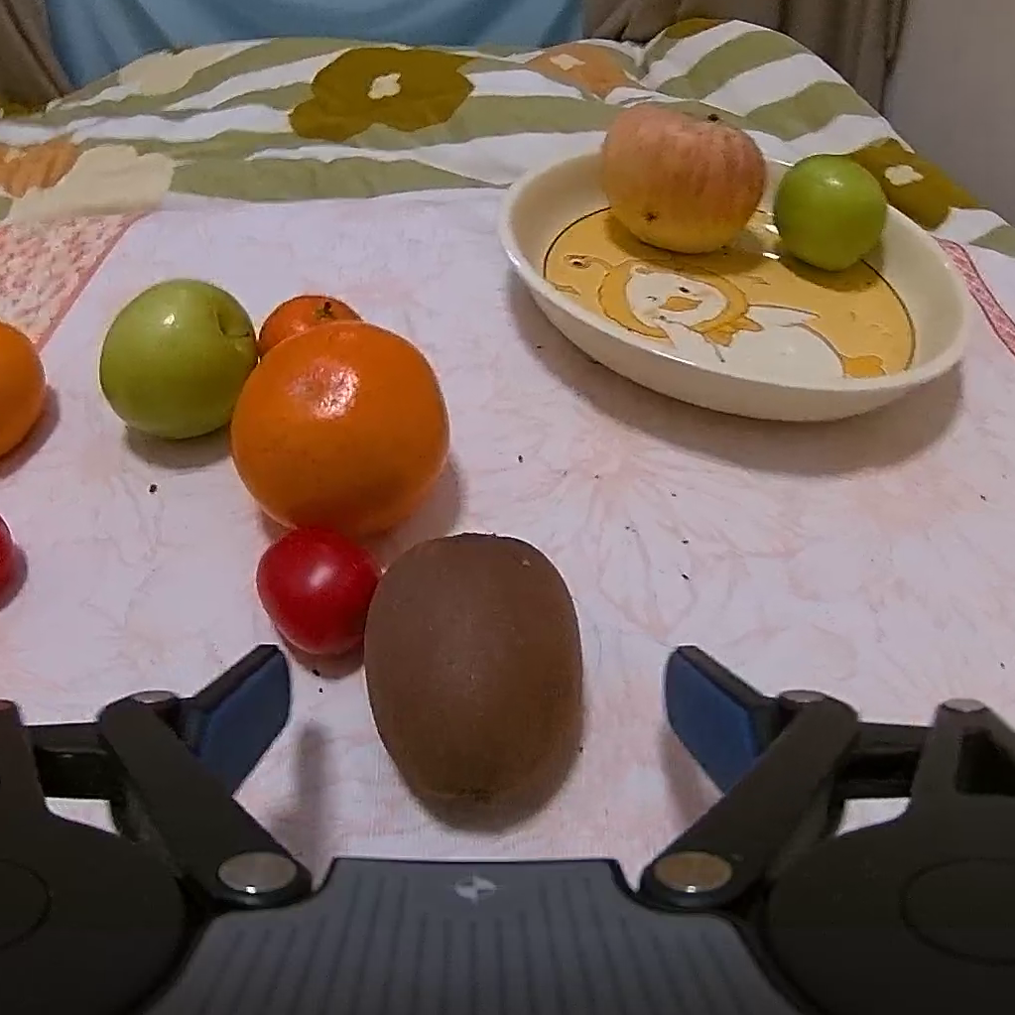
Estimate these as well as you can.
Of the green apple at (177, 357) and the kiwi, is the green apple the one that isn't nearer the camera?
Yes.

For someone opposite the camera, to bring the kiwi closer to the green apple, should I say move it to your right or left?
Right.

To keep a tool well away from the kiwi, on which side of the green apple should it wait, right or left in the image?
Left.

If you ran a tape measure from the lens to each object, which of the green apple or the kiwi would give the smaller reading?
The kiwi.

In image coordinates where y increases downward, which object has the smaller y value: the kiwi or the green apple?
The green apple.

